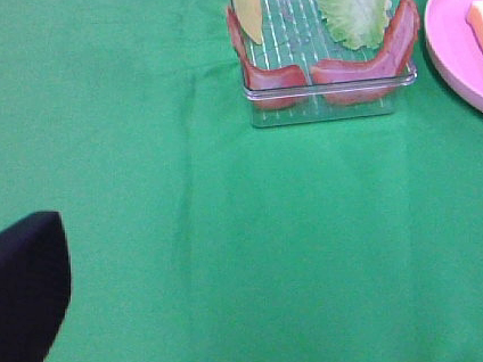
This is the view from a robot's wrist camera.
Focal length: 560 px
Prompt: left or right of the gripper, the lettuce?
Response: right

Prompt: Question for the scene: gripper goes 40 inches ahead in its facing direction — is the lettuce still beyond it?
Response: no

